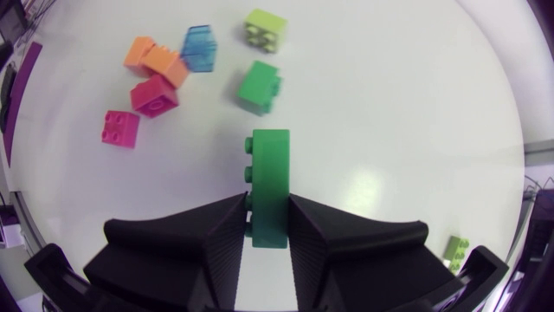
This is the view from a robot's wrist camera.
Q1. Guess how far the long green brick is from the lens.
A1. Around 10.2 cm.

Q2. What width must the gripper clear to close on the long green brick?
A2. 1.9 cm

